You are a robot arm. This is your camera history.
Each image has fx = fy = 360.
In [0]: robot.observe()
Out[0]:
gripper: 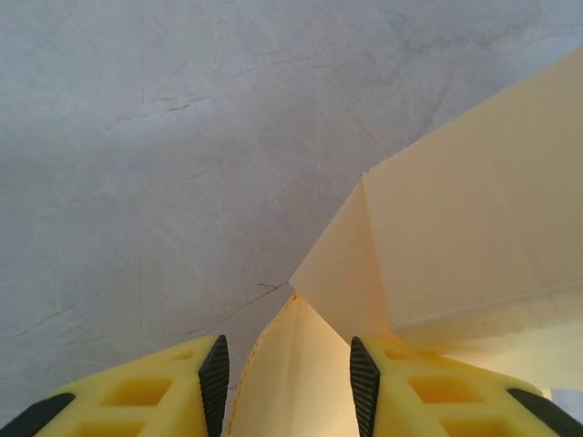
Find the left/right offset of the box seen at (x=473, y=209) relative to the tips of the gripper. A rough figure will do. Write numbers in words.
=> Right by thirty-six millimetres
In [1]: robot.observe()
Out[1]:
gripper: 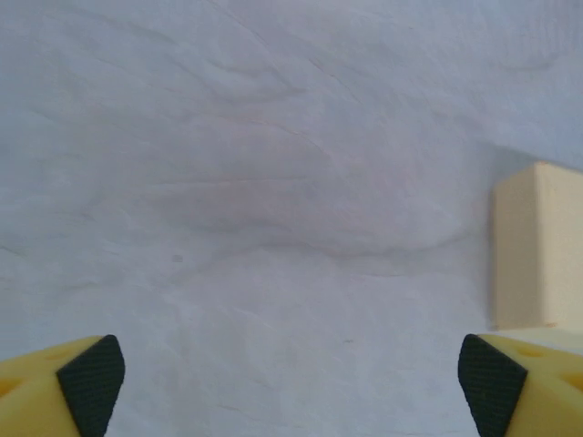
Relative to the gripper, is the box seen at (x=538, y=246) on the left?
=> No
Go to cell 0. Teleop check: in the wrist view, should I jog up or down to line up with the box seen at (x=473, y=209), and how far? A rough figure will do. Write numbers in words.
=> Up by forty-three millimetres
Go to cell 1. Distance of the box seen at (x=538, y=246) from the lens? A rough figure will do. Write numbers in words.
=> Two hundred twelve millimetres
